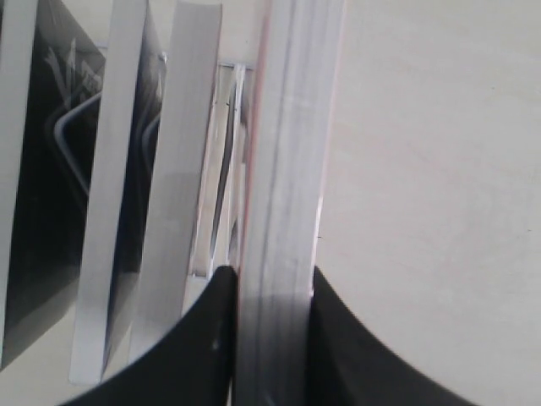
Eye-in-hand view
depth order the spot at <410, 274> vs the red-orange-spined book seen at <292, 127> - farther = The spot at <410, 274>
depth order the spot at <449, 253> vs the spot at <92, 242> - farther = The spot at <449, 253>
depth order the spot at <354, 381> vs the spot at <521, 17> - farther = The spot at <521, 17>
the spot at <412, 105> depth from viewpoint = 15.2 inches
